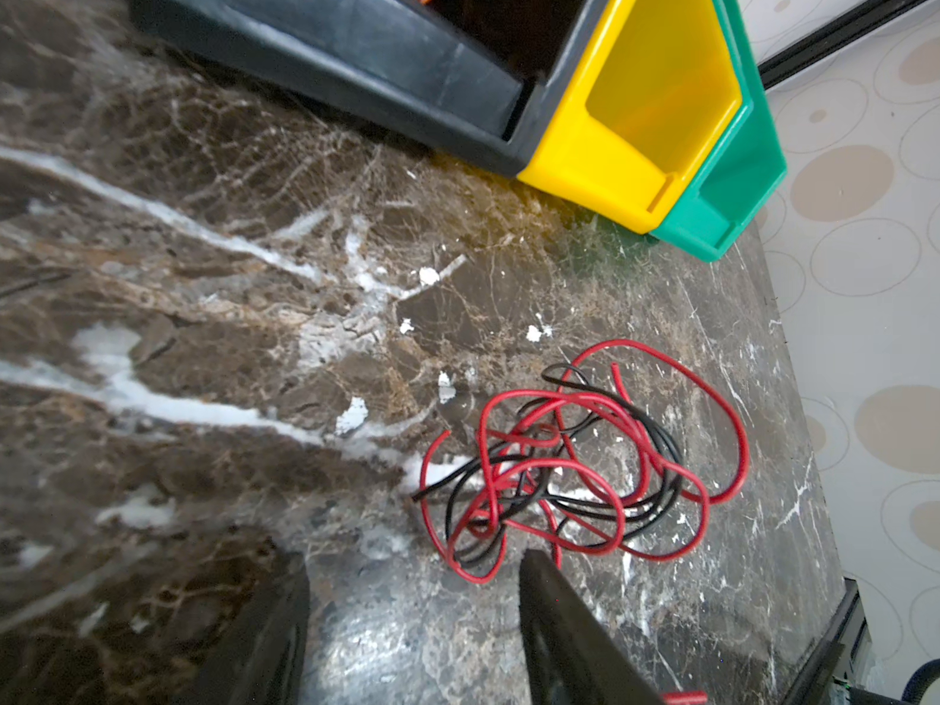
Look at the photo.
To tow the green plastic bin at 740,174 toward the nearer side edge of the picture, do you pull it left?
no

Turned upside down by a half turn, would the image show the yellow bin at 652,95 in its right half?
no

